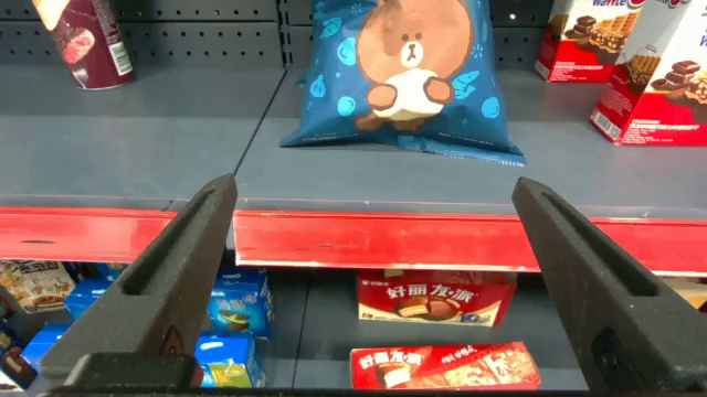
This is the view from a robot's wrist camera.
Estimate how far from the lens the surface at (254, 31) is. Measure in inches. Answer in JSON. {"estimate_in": 18}
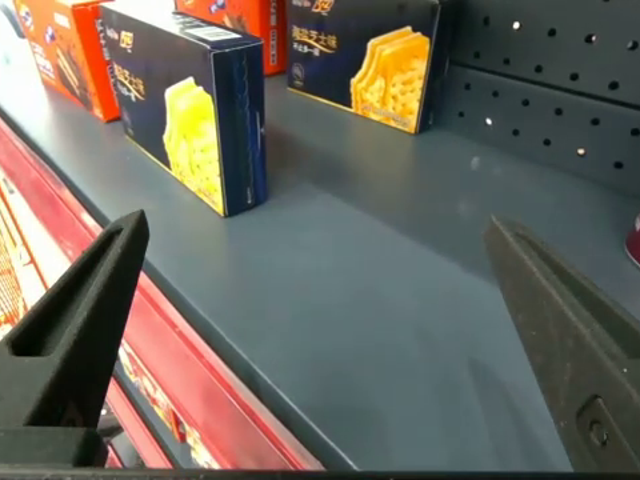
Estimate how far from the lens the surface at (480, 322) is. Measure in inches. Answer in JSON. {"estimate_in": 9}
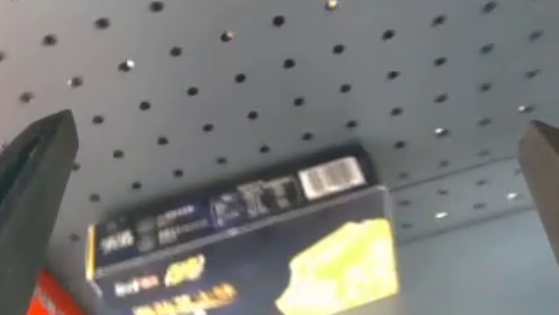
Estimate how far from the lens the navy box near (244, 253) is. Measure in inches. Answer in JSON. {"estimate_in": 12}
